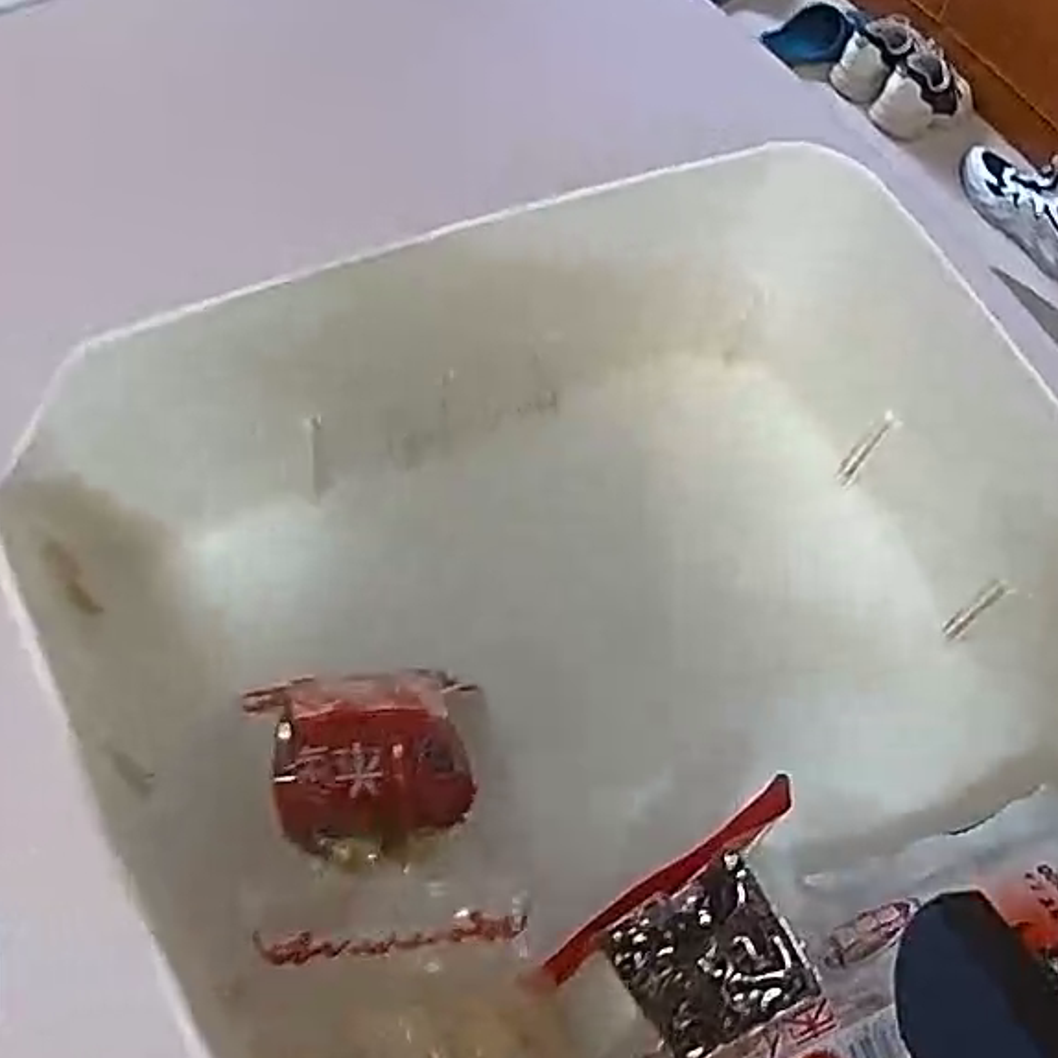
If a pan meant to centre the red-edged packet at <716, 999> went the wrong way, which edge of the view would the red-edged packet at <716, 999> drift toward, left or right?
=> right
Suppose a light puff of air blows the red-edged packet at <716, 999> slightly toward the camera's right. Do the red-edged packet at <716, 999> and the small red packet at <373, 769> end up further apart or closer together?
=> further apart
